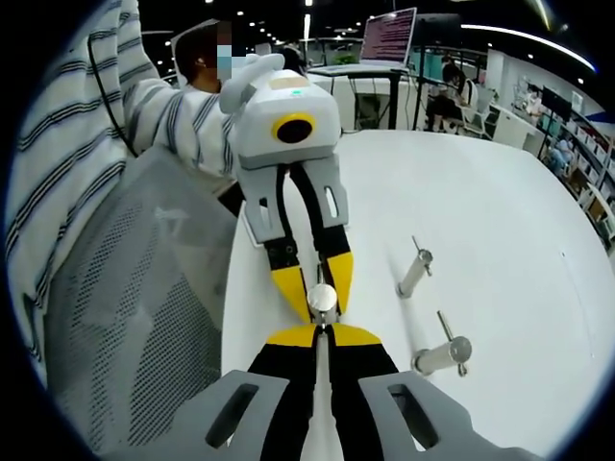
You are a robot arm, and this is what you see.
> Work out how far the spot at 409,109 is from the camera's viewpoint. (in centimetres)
153.5 cm.
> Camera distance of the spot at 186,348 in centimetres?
15.7 cm.
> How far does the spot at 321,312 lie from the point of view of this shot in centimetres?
12.5 cm.
